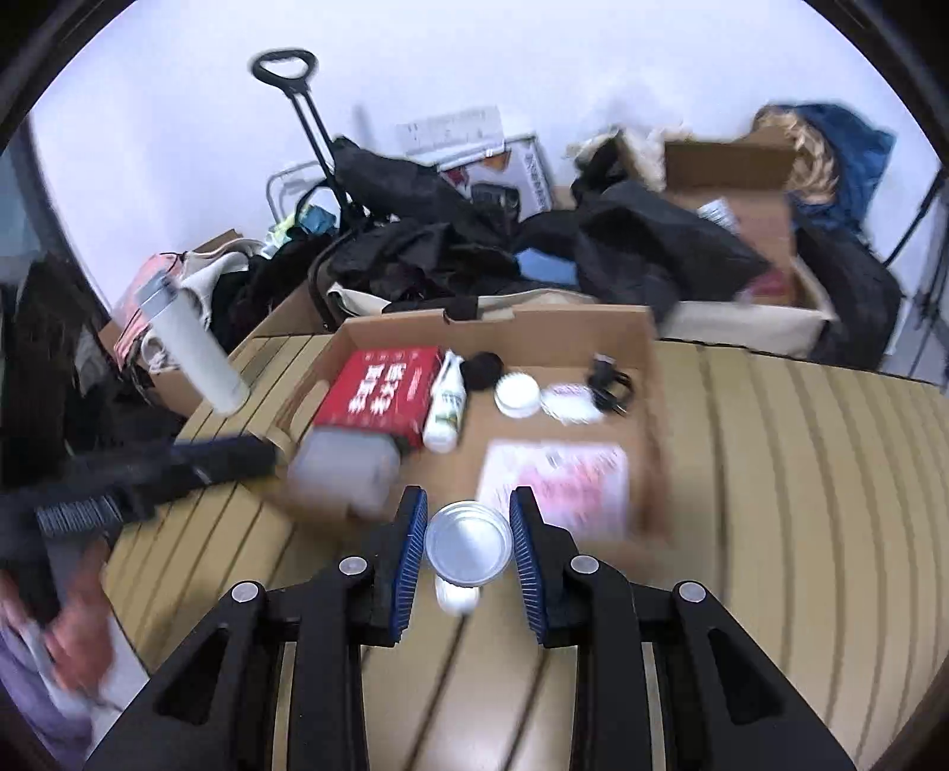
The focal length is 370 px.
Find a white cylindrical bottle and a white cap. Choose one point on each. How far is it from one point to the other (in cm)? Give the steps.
White cylindrical bottle: at (193, 346), depth ≈ 35.3 cm
White cap: at (515, 392), depth ≈ 30.8 cm
Gap in the image plane ≈ 38.4 cm
Depth gap = 35.3 - 30.8 = 4.5 cm
Total distance = √(gap in the image plane² + depth gap²) = √(38.4² + 4.5²) = 38.7 cm
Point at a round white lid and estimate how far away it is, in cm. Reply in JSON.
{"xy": [469, 542], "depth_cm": 11.6}
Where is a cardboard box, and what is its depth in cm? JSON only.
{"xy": [551, 344], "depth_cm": 32.2}
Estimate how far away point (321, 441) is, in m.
0.29
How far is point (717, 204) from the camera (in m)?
0.34
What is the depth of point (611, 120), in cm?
52.5
